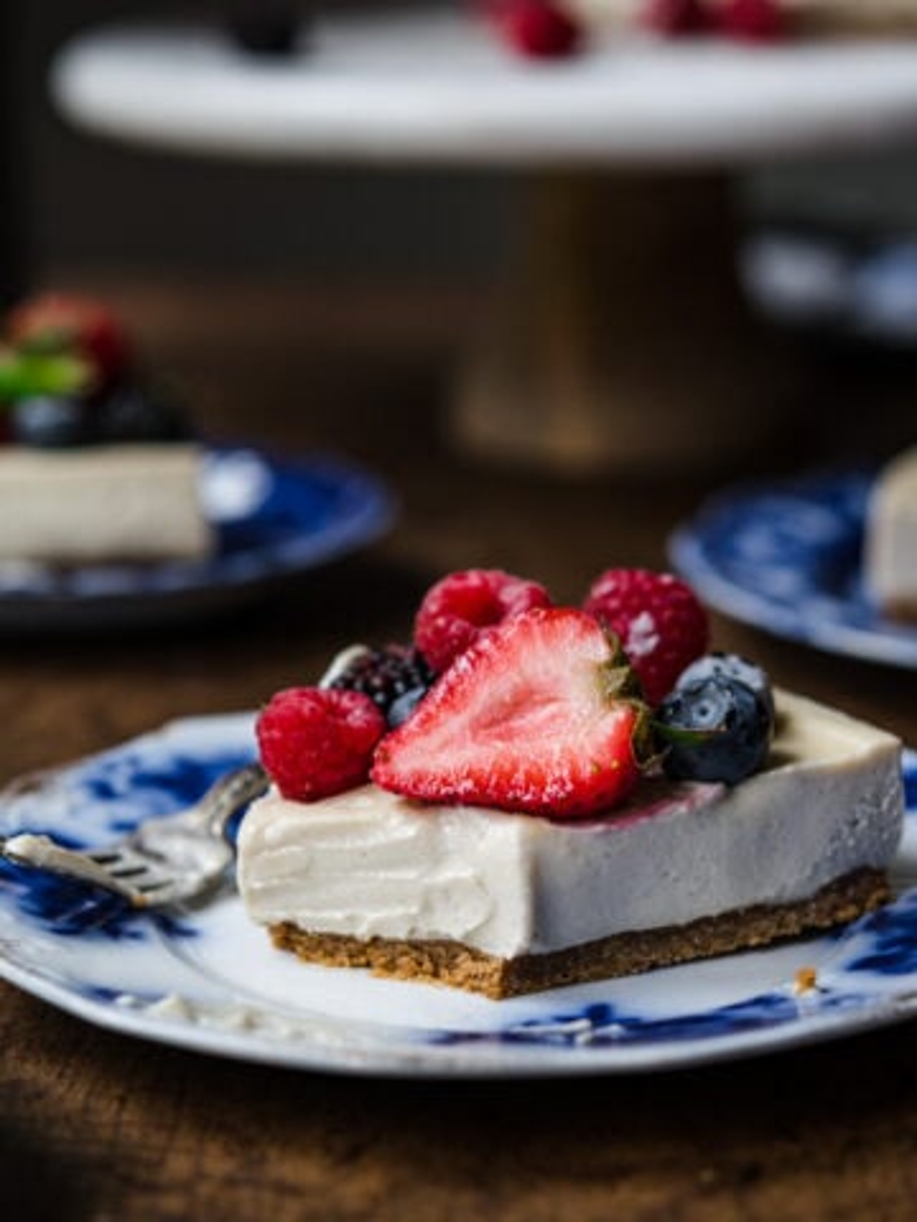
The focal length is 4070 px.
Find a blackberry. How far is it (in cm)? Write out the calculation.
Position in the image: (388, 675)
Edges: (332, 683), (431, 673)
Span in the image = √((431 - 332)² + (683 - 673)²) = 100 px
Real span ≈ 1.4 cm
Distance from the camera = focal length · real span / span in the image = 4070 · 1.4 / 100 = 57.0 cm
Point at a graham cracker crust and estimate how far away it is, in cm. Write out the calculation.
Position in the image: (592, 955)
Edges: (276, 945), (887, 899)
Span in the image = √((887 - 276)² + (945 - 899)²) = 613 px
Real span ≈ 8.4 cm
Distance from the camera = focal length · real span / span in the image = 4070 · 8.4 / 613 = 55.8 cm
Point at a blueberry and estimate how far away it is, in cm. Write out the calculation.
Position in the image: (714, 729)
Edges: (663, 742), (770, 714)
Span in the image = √((770 - 663)² + (742 - 714)²) = 111 px
Real span ≈ 1.5 cm
Distance from the camera = focal length · real span / span in the image = 4070 · 1.5 / 111 = 55.0 cm
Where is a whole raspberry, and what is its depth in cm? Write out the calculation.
Position in the image: (469, 609)
Edges: (416, 640), (533, 581)
Span in the image = √((533 - 416)² + (640 - 581)²) = 131 px
Real span ≈ 1.9 cm
Distance from the camera = focal length · real span / span in the image = 4070 · 1.9 / 131 = 59.0 cm
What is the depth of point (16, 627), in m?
0.77
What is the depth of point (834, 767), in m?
0.57
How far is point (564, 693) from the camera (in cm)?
55.1
